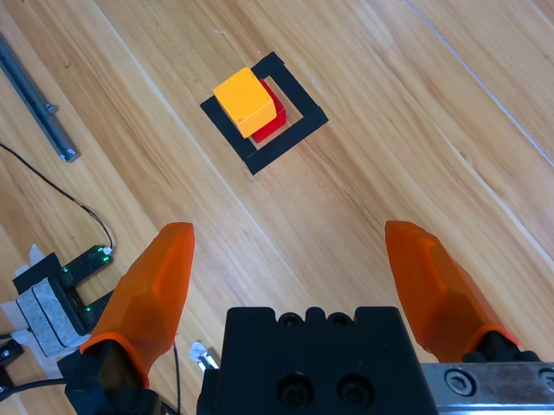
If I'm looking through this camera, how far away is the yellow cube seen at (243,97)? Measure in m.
0.293 metres
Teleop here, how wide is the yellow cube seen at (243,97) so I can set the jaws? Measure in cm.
3.9 centimetres
